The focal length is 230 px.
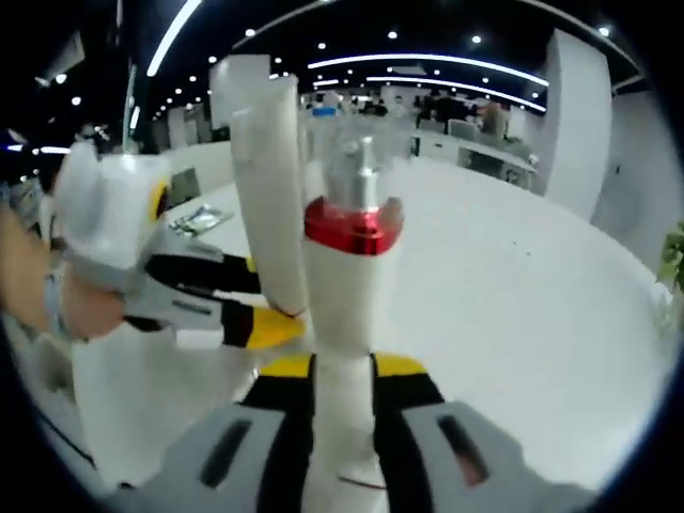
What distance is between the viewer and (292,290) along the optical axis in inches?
5.92

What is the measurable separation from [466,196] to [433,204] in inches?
6.34

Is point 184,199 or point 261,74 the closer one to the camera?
point 184,199

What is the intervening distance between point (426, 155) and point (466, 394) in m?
2.267

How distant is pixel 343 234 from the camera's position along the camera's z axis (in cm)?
8.2

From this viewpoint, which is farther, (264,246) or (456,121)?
(456,121)

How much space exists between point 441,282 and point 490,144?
3.264 meters

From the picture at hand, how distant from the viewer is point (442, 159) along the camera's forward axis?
6.205 feet

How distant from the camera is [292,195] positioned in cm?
11.0

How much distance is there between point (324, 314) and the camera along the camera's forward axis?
0.111 m

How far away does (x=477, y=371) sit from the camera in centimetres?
15.3

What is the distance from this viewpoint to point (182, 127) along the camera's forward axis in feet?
9.986

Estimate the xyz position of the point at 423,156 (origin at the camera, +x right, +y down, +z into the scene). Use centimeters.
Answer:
(81.1, -98.7, 199.4)

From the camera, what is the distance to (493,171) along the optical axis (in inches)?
85.23

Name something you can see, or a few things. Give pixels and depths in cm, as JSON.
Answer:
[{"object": "pump bottle", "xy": [347, 321], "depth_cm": 10.9}]

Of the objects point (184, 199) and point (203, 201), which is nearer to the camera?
point (203, 201)

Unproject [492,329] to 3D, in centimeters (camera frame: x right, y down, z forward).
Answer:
(15.8, 8.0, 18.9)

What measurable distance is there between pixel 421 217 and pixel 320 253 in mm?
352
